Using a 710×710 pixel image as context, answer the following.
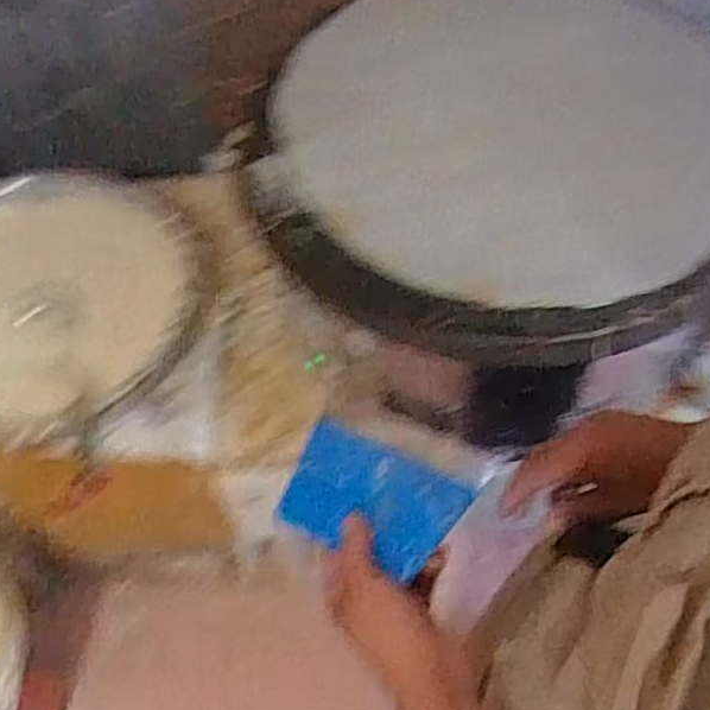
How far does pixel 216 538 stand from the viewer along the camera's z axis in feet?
4.67

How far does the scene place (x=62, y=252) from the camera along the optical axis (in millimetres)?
1024

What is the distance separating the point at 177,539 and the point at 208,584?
0.311ft

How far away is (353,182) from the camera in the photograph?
825 mm

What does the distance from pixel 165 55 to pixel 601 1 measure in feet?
2.16

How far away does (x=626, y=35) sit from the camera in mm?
917

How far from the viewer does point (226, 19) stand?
1178 millimetres

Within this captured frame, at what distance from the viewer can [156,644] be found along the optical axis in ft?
4.58

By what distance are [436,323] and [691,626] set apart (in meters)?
0.46

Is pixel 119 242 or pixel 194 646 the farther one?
pixel 194 646

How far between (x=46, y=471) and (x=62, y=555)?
31.0 centimetres

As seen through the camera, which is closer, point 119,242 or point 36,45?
point 119,242

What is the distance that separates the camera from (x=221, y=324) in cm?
106.3

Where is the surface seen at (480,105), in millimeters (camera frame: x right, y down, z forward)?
(134, -267, 862)

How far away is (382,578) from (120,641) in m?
1.04

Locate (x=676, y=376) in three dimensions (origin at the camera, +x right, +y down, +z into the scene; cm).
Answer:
(38.3, 2.6, 95.6)

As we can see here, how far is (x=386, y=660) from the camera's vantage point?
1.528 ft

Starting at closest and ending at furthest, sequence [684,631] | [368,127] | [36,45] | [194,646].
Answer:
[684,631], [368,127], [36,45], [194,646]

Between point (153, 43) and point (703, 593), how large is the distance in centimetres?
116.9

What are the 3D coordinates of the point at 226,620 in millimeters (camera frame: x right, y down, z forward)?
(-219, 452, 1392)

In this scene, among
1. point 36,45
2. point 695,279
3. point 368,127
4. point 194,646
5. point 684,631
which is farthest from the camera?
point 194,646

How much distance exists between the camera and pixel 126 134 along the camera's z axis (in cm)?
136.4

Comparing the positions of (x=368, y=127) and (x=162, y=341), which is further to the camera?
(x=162, y=341)
